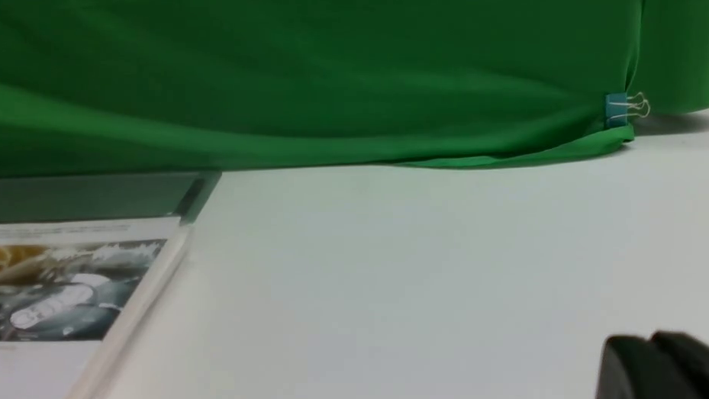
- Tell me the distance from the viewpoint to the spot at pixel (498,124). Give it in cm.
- about 54.1 cm
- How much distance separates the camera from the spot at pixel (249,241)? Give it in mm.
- about 451 mm
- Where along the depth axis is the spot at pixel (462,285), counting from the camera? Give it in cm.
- about 38.9 cm
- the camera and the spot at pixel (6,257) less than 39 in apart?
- yes
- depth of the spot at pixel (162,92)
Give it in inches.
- about 21.0 in
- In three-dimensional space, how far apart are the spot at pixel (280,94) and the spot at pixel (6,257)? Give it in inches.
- about 8.6 in
